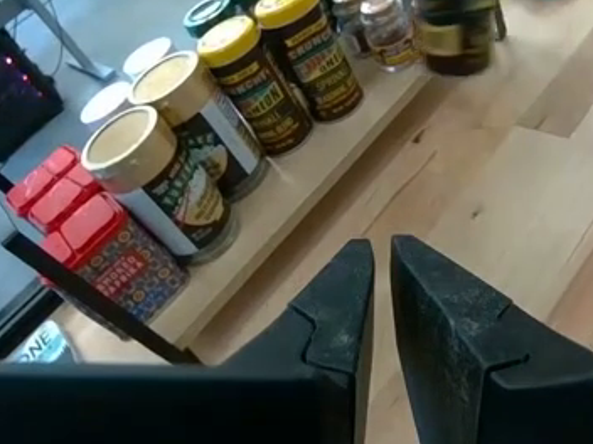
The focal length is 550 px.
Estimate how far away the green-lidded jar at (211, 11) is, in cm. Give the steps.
Actual size ~ 4.3 cm
Edges: (185, 28), (229, 0)
Apparent size = sqrt((229 - 185)**2 + (28 - 0)**2) = 52 px
Depth = focal length * actual size / apparent size = 550 * 4.3 / 52 = 45.5 cm
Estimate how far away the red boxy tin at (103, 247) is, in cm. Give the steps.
Actual size ~ 8.9 cm
Edges: (70, 215), (163, 305)
Apparent size = sqrt((163 - 70)**2 + (305 - 215)**2) = 129 px
Depth = focal length * actual size / apparent size = 550 * 8.9 / 129 = 37.9 cm
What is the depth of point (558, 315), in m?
0.32
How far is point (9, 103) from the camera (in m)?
2.89
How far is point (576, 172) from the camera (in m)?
0.38
